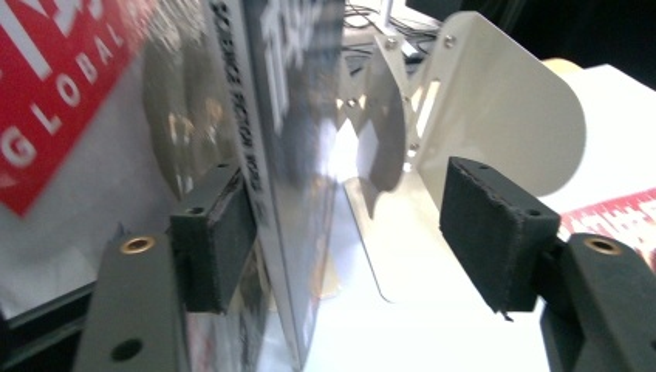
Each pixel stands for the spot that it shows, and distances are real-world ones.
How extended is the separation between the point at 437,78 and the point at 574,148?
0.434ft

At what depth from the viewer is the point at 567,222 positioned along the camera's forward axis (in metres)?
0.30

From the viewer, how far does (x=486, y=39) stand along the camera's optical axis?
9.36 inches

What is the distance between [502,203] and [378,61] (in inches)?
7.57

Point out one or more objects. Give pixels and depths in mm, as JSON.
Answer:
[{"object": "flat magazine", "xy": [611, 213], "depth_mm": 315}, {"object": "cream metal bookend", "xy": [495, 99], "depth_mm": 238}]

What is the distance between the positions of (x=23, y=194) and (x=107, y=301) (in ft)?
0.09

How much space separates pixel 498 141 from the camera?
23.9 cm

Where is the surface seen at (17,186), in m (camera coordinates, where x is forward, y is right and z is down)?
(0.061, -0.056, 0.000)

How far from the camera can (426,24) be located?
2.08m

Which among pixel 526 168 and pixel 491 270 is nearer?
pixel 491 270

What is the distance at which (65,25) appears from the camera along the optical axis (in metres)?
0.07

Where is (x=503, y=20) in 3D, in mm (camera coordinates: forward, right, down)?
(1446, 765, -715)

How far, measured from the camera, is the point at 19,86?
2.43 inches

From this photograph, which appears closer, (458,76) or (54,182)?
(54,182)

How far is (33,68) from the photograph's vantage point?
6.5cm

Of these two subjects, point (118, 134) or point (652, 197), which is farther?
point (652, 197)

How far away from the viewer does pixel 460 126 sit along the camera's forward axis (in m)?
0.28

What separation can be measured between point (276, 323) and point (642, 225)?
1.116 ft
